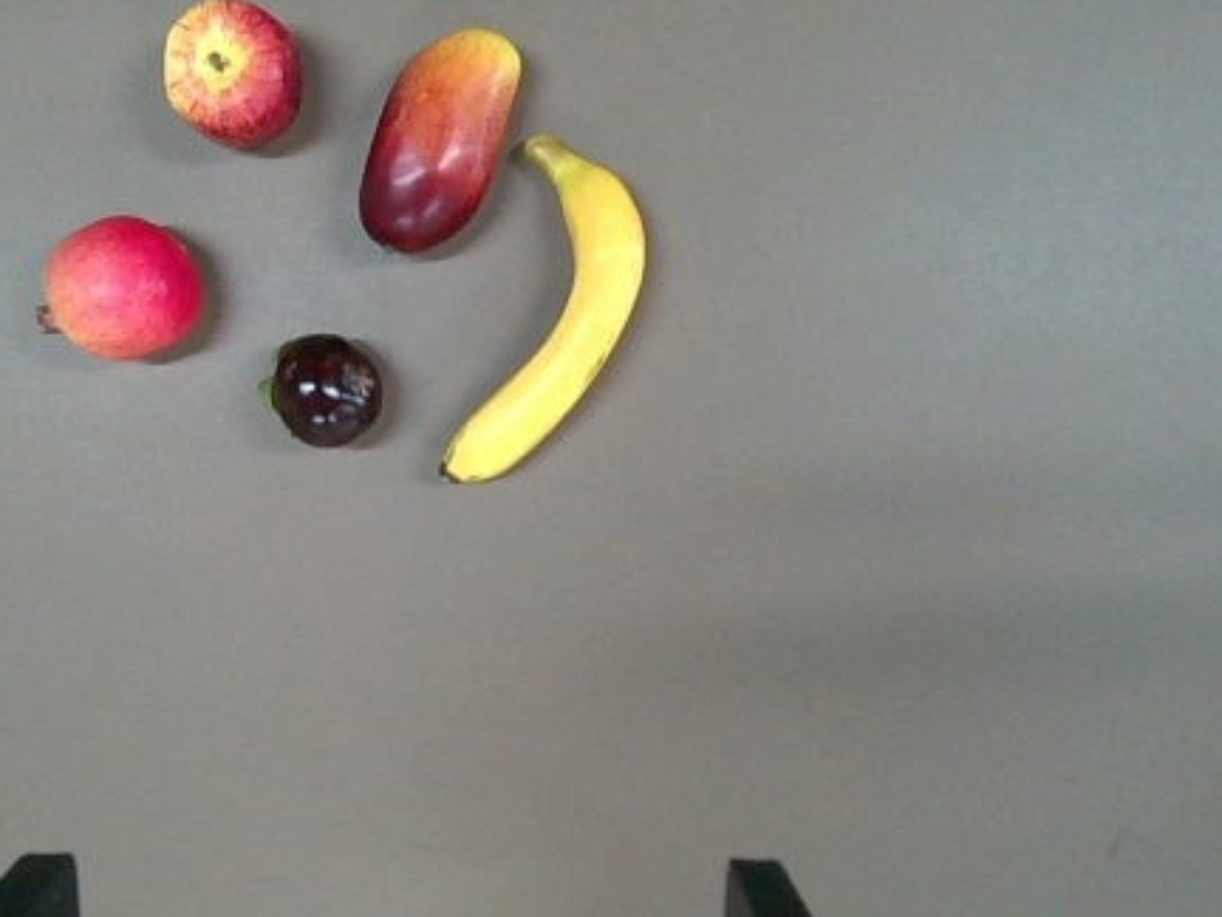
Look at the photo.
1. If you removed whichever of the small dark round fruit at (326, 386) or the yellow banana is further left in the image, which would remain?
the yellow banana
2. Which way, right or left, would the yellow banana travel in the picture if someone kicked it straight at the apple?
left
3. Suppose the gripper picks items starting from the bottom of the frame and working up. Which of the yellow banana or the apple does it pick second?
the apple
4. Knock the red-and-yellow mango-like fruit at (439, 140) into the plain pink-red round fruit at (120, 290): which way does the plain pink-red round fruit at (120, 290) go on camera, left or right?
left
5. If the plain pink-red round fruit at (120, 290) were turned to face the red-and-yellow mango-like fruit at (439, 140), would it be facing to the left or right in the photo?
right
